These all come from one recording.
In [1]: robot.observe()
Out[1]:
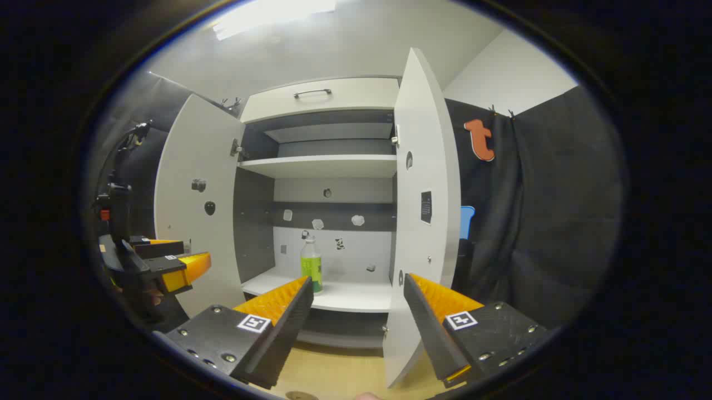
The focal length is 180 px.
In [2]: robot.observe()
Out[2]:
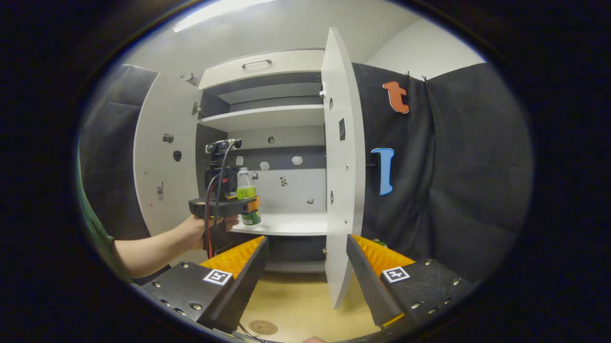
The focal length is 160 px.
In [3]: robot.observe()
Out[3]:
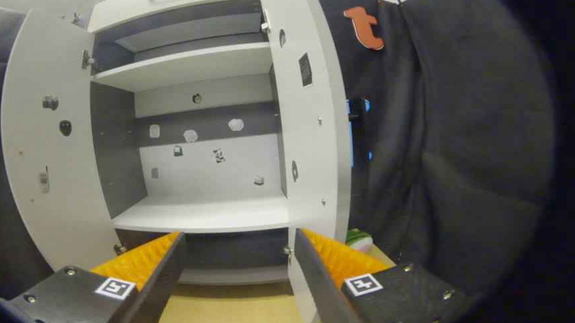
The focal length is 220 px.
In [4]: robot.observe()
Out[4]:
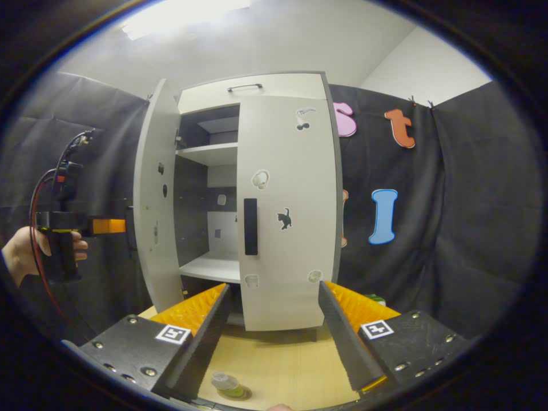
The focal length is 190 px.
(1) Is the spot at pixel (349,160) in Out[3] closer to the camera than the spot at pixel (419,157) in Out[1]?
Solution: Yes
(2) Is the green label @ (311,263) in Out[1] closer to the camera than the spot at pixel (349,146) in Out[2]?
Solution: No
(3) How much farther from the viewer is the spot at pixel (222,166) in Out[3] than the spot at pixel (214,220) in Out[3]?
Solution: 0.215m
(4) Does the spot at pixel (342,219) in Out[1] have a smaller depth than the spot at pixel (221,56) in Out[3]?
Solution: No
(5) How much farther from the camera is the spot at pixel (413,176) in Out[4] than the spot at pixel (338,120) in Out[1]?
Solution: 0.272m
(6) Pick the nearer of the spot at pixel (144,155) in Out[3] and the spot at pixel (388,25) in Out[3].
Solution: The spot at pixel (144,155) in Out[3]
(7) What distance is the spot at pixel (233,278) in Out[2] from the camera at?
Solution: 0.066m
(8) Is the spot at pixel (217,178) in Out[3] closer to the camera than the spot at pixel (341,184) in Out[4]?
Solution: No
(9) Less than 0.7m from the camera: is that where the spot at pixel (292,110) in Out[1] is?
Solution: Yes
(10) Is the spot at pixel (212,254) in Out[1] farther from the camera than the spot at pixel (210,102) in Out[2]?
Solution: No
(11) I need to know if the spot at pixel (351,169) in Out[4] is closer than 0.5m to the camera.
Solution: No
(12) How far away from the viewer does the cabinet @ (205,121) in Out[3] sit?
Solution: 0.691m
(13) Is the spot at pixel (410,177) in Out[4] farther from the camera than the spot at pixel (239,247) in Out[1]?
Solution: Yes
